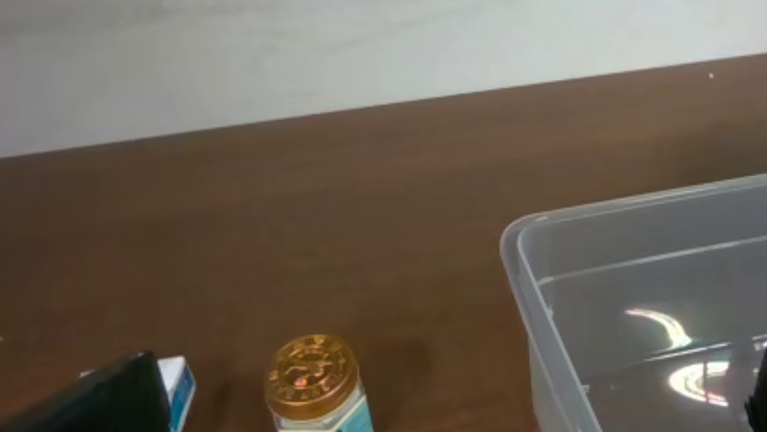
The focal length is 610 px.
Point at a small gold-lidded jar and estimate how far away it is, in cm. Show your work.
Location: (317, 399)
Edge pixels: (274, 416), (363, 394)
Size in the image = √((363 − 274)² + (416 − 394)²) = 92 px
Physical size ≈ 3.7 cm
Distance = focal length × physical size / size in the image = 610 × 3.7 / 92 = 24.5 cm
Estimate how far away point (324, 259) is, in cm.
40.7
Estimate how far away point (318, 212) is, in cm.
45.6
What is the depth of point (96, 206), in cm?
48.6
